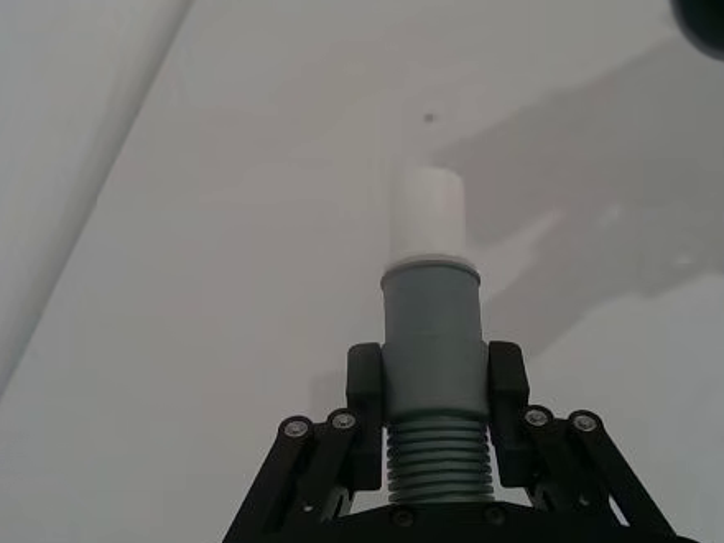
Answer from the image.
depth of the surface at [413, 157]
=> Approx. 262 mm
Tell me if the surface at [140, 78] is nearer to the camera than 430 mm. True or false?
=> True
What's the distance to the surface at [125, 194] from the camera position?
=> Approx. 275 mm
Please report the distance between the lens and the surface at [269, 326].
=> Approx. 233 mm
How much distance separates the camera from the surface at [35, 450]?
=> Approx. 224 mm
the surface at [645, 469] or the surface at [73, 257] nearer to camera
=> The surface at [645, 469]
